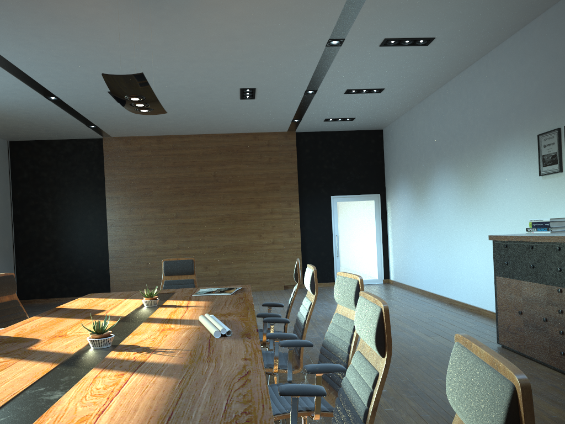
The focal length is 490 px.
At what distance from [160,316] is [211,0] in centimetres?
319

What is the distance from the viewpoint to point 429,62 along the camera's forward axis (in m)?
7.03

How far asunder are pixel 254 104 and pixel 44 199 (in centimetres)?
563

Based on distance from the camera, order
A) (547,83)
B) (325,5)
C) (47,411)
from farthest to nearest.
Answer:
(547,83) → (325,5) → (47,411)

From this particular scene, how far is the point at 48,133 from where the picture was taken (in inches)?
414

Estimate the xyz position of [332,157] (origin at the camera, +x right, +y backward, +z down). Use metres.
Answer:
(1.19, -11.68, -1.85)

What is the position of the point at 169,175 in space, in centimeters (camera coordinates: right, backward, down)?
(-260, -1127, -135)

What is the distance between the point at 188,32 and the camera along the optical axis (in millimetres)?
5610

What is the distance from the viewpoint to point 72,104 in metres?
8.35

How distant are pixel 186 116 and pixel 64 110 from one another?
7.17 feet

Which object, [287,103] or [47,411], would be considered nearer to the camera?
[47,411]

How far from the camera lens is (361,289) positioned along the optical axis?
2.74m

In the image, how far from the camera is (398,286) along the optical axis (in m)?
11.1

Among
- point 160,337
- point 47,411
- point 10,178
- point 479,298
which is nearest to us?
point 47,411

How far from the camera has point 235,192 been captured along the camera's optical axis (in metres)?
11.4

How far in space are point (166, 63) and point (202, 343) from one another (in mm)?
4972

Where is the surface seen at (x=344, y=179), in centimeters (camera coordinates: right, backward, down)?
(149, -1171, -133)

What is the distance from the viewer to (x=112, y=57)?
6248 mm

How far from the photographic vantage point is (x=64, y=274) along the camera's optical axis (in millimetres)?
11176

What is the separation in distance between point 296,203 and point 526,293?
280 inches

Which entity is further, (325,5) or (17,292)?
(17,292)

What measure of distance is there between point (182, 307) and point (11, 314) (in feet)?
5.63

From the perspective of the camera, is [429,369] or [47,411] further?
[429,369]
